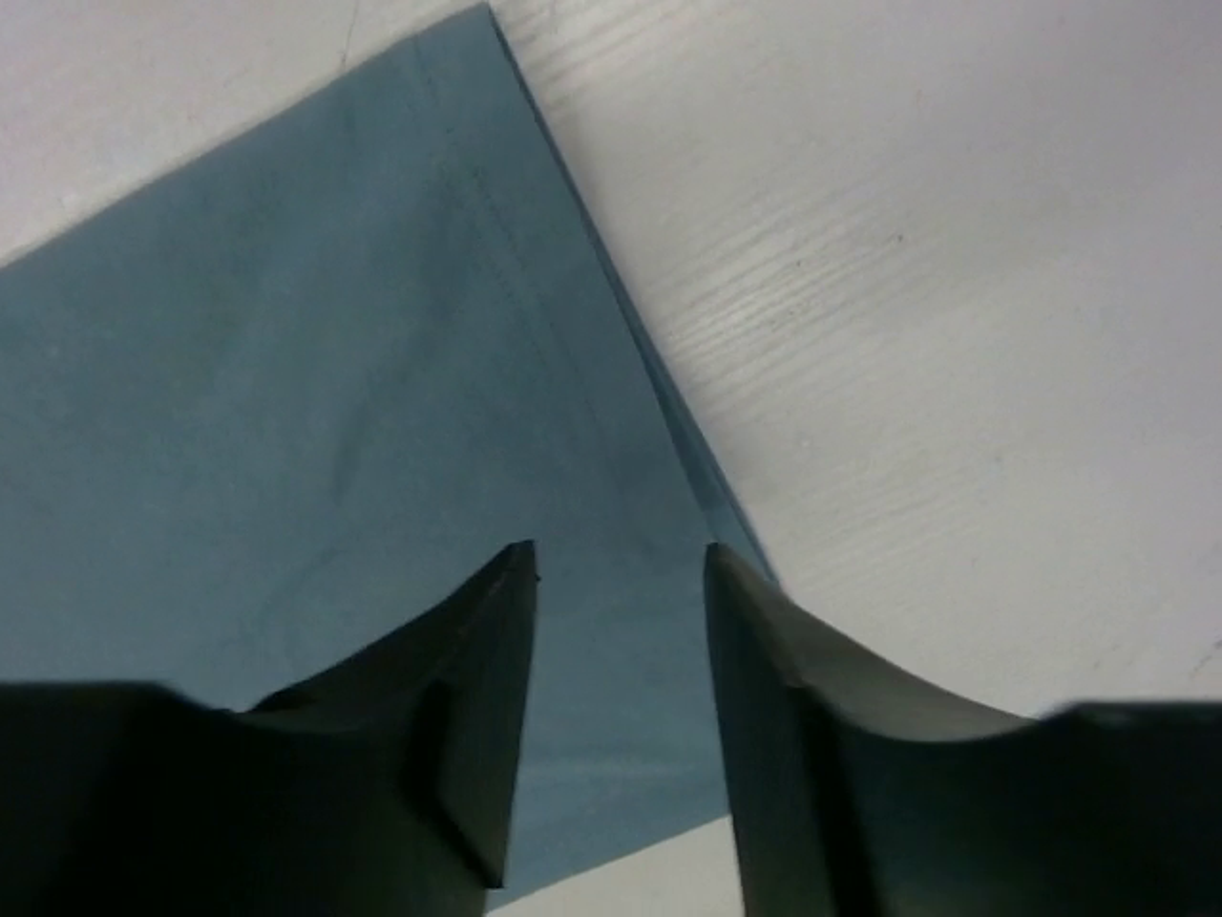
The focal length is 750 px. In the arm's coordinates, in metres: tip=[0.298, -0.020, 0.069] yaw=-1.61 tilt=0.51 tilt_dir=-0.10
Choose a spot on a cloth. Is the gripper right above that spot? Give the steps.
Cloth: at (346, 362)
Going straight down, the gripper lands at: (615, 456)
Error right in the image ~ -0.068 m
Error up in the image ~ 0.028 m
Image right, in the arm's axes = (cos(yaw), sin(yaw)) = (cos(-1.61), sin(-1.61)) = (-0.039, -0.999)
Image up, in the arm's axes = (-sin(yaw), cos(yaw)) = (0.999, -0.039)
Move = error right * image right + error up * image up = -0.068 * (-0.039, -0.999) + 0.028 * (0.999, -0.039) = (0.031, 0.067) m
Target = tip + move = (0.298, -0.020) + (0.031, 0.067) = (0.329, 0.047) m
Length of the move = sqrt(0.031**2 + 0.067**2) = 0.074 m
Lined up (within 0.02 m)? 0.074 >= 0.02, so no
